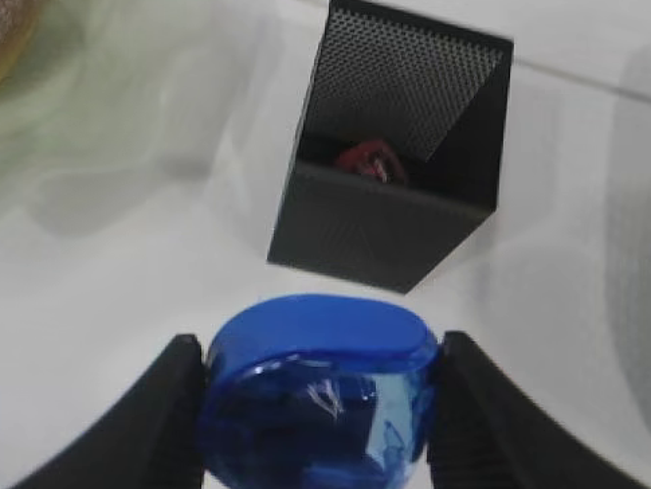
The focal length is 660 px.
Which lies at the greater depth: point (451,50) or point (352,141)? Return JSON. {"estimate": "point (352,141)"}
